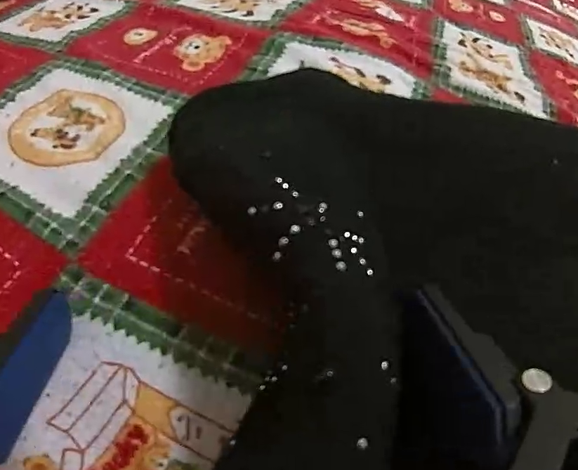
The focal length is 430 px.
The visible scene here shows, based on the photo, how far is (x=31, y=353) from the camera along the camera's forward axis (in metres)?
0.09

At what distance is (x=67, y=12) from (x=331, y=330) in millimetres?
269

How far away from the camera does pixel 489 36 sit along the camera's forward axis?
12.37 inches

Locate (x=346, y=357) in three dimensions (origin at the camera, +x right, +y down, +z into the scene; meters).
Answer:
(0.012, 0.024, 0.082)

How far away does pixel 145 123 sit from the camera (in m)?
0.16

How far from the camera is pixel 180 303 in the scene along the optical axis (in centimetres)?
11.6

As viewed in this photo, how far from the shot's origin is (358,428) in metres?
0.07

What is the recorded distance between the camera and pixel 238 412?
101 mm

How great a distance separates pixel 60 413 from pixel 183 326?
4.1 cm

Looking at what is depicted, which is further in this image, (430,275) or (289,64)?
(289,64)

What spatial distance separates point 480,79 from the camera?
24.6 cm

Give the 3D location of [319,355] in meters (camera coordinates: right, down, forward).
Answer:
(0.006, 0.024, 0.083)

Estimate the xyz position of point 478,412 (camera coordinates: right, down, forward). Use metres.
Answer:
(0.040, 0.037, 0.078)

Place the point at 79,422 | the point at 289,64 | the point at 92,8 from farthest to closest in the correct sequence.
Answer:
the point at 92,8 → the point at 289,64 → the point at 79,422

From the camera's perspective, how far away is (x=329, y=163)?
11.9cm

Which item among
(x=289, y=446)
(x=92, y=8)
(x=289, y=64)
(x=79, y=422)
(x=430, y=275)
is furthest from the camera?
(x=92, y=8)

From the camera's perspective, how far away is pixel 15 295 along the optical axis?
0.351ft

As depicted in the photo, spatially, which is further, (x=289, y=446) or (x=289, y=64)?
(x=289, y=64)

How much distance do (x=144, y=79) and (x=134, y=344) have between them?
13.1cm

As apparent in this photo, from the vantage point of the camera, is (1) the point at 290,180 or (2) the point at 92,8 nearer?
(1) the point at 290,180

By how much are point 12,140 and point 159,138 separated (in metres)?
0.06

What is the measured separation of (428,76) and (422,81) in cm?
1.2

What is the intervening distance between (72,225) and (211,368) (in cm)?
6.4
